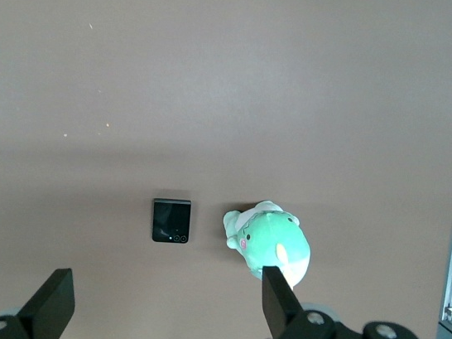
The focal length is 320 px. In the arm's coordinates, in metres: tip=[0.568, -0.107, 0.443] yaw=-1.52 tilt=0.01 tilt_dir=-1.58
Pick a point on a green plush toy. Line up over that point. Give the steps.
Green plush toy: at (270, 241)
Where the gripper would land: (179, 160)
Offset right in the picture ≈ 0.128 m
Offset up in the picture ≈ -0.094 m
Picture right, in the arm's axes = (cos(yaw), sin(yaw)) = (cos(-1.52), sin(-1.52)) = (0.051, -0.999)
Picture up, in the arm's axes = (-sin(yaw), cos(yaw)) = (0.999, 0.051)
Move = offset right × picture right + offset up × picture up = 0.128 × (0.051, -0.999) + (-0.094) × (0.999, 0.051) = (-0.087, -0.133) m
New position = tip + move = (0.568, -0.107) + (-0.087, -0.133) = (0.481, -0.240) m
Length of the move = √((-0.087)² + (-0.133)²) = 0.159 m
Lined up before moving (within 0.02 m)? 0.159 ≥ 0.02, so no
